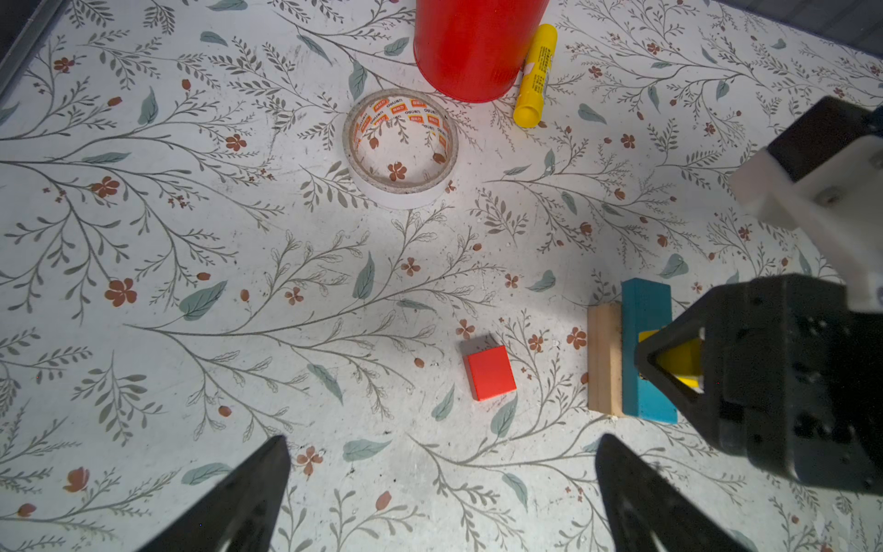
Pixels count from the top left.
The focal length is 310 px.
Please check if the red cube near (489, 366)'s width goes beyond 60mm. no
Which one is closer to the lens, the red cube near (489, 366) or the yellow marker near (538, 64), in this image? That would be the red cube.
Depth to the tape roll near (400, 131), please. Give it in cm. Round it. It's about 27cm away.
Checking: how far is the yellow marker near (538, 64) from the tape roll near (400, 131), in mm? Roughly 141mm in a straight line.
